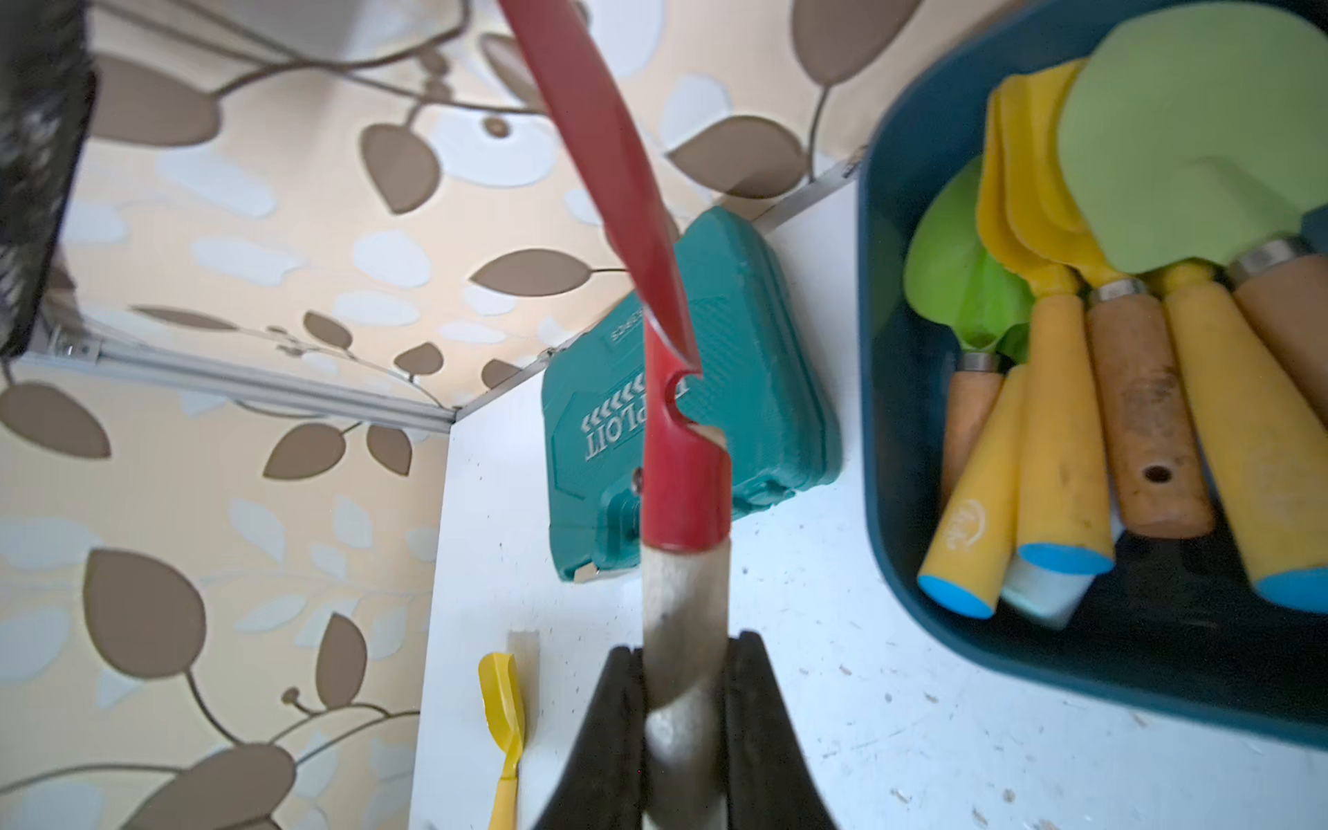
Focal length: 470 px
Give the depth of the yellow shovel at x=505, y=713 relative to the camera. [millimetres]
440
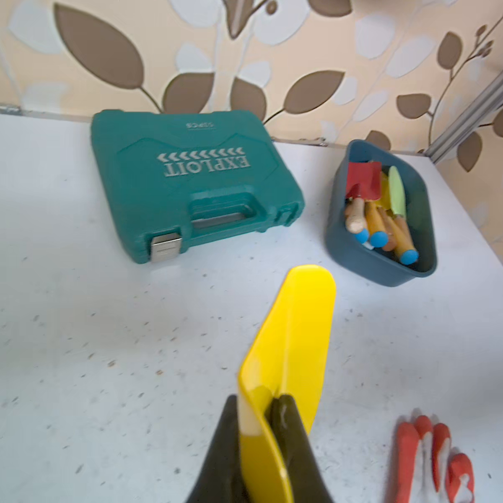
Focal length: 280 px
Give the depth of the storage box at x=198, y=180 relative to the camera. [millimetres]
347
